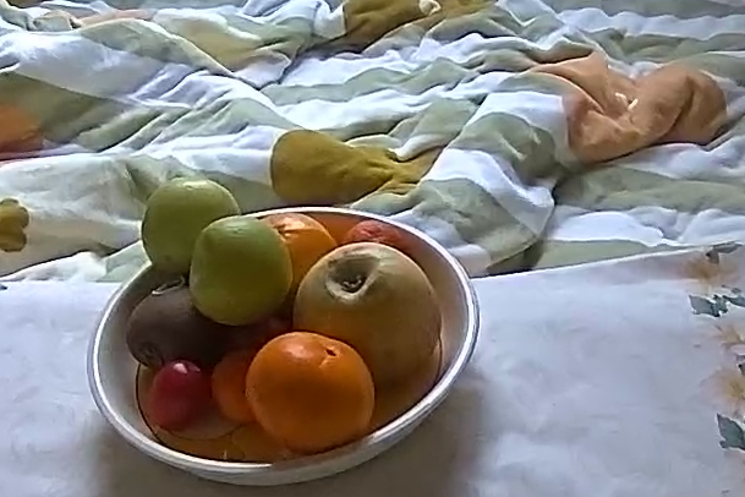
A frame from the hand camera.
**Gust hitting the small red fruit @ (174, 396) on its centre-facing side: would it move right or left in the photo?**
left

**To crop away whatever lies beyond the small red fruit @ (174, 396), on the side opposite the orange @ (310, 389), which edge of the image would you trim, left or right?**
left

